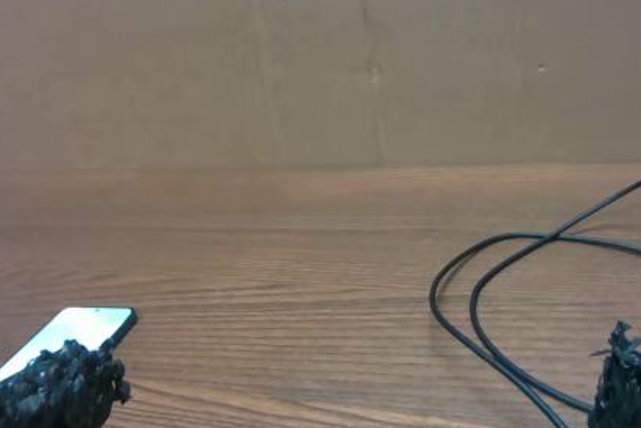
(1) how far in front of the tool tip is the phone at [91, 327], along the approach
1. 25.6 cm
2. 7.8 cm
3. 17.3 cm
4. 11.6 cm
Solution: 1
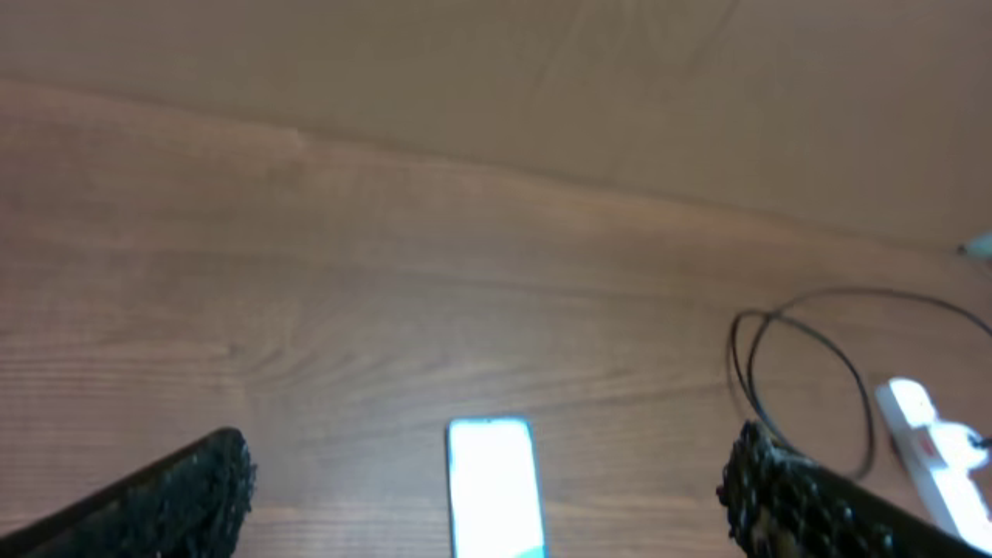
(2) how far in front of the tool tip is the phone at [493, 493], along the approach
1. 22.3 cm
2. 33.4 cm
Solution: 1
